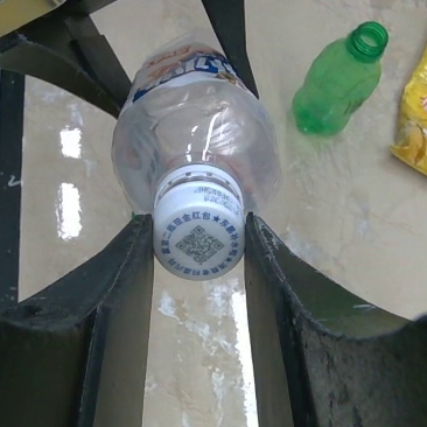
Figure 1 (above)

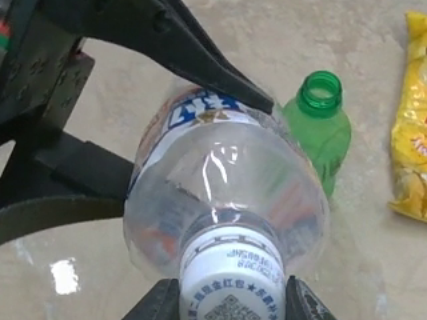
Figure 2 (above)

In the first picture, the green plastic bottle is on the right.
